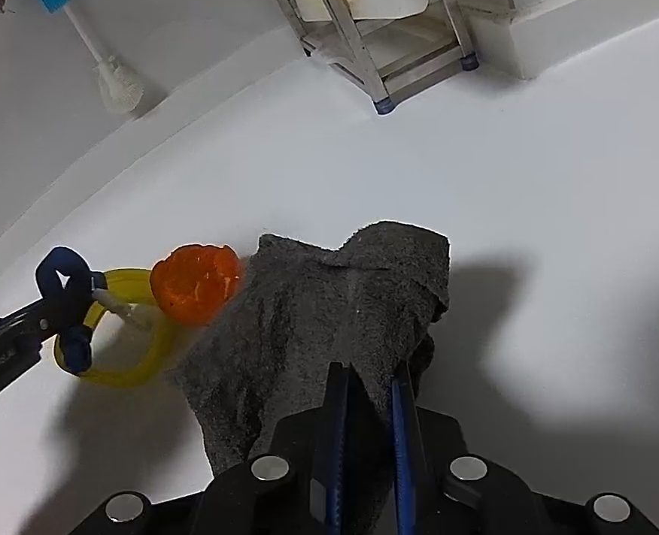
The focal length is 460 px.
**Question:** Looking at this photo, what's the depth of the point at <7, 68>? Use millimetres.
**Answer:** Looks like 378 millimetres.

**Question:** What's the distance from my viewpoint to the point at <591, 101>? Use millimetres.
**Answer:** The point at <591, 101> sits about 215 millimetres away.

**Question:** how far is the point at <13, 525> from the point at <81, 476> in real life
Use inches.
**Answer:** Close to 3.1 inches.

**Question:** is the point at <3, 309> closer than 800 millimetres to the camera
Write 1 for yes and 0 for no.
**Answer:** 1

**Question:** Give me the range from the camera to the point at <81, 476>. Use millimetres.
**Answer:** Its depth is about 202 millimetres.

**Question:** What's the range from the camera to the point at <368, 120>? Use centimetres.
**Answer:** The depth is 30.1 centimetres.

